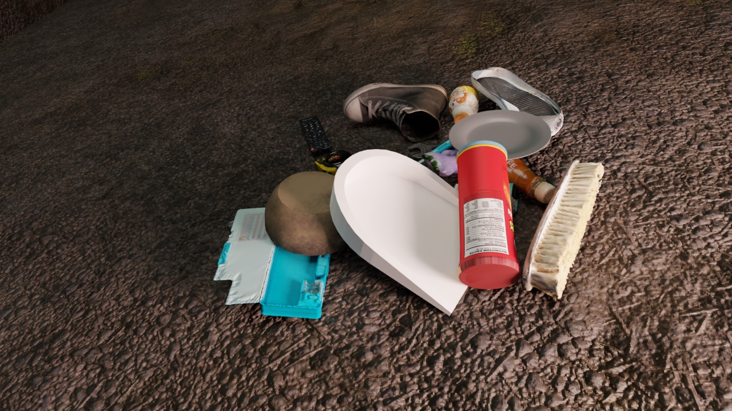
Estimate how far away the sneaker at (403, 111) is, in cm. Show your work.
Opposite edges: (343, 104), (446, 106)
Actual size across the view ≈ 22.2 cm
Size in pixels = √((446 − 343)² + (106 − 104)²) = 103 px
Focal length ≈ 520 px
Distance = focal length × actual size ÷ size in pixels = 520 × 22.2 ÷ 103 = 112.1 cm
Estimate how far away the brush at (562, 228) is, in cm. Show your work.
Opposite edges: (585, 162), (539, 289)
Actual size across the view ≈ 20.1 cm
Size in pixels = √((585 − 539)² + (289 − 162)²) = 135 px
Distance = focal length × actual size ÷ size in pixels = 520 × 20.1 ÷ 135 = 77.4 cm
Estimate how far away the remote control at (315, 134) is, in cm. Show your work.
Opposite edges: (308, 117), (323, 154)
Actual size across the view ≈ 9.2 cm
Size in pixels = √((323 − 308)² + (154 − 117)²) = 40 px
Distance = focal length × actual size ÷ size in pixels = 520 × 9.2 ÷ 40 = 119.6 cm
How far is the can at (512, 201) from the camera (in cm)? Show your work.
Opposite edges: (453, 185), (517, 211)
Actual size across the view ≈ 11.5 cm
Size in pixels = √((517 − 453)² + (211 − 185)²) = 69 px
Distance = focal length × actual size ÷ size in pixels = 520 × 11.5 ÷ 69 = 86.7 cm
